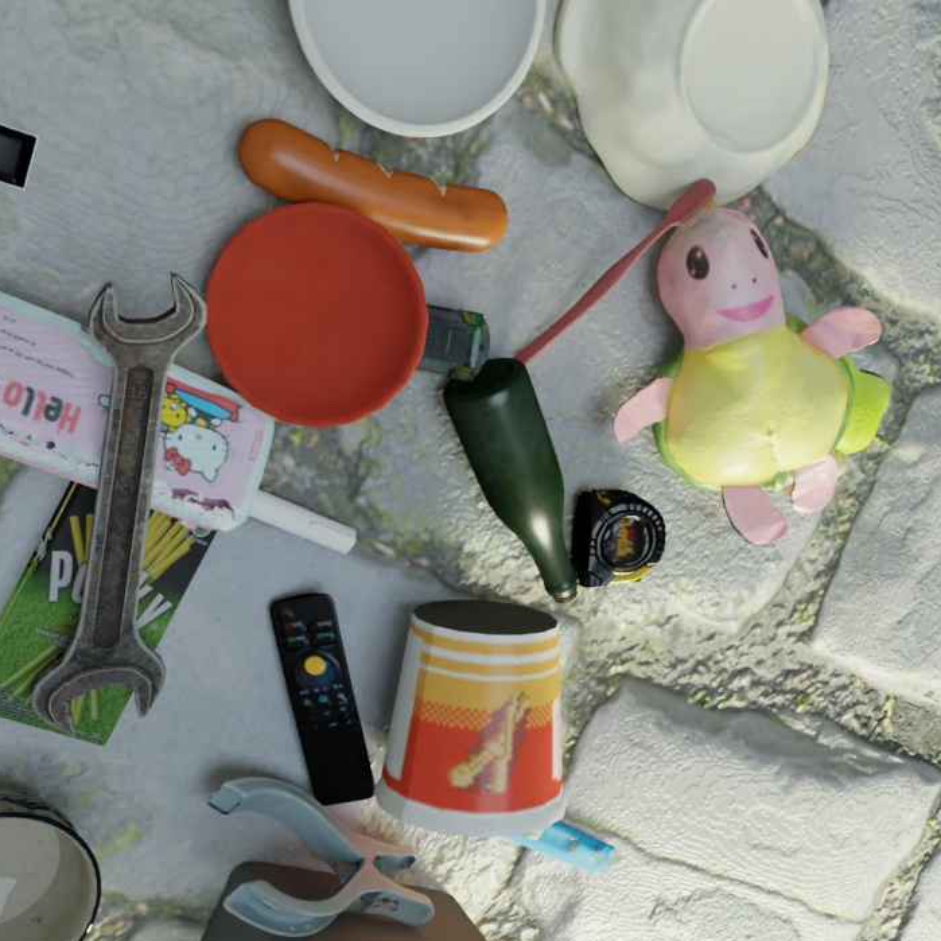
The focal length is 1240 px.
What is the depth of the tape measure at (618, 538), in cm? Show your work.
Edges: (604, 489), (604, 586)
Actual size parallel to the image plane ≈ 6.7 cm
Apparent size = 586 − 489 = 97 px
Depth = focal length × actual size / apparent size = 1240 × 6.7 / 97 = 85.6 cm
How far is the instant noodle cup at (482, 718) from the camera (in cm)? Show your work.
Edges: (470, 600), (470, 837)
Actual size parallel to the image plane ≈ 15.2 cm
Apparent size = 837 − 600 = 237 px
Depth = focal length × actual size / apparent size = 1240 × 15.2 / 237 = 79.5 cm
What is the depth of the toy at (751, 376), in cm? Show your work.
Edges: (657, 261), (877, 430)
Actual size parallel to the image plane ≈ 18.9 cm
Apparent size = √((877 − 657)² + (430 − 261)²) = 277 px
Depth = focal length × actual size / apparent size = 1240 × 18.9 / 277 = 84.6 cm
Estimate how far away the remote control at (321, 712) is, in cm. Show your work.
Edges: (298, 594), (346, 803)
Actual size parallel to the image plane ≈ 13.7 cm
Apparent size = √((346 − 298)² + (803 − 594)²) = 214 px
Depth = focal length × actual size / apparent size = 1240 × 13.7 / 214 = 79.4 cm
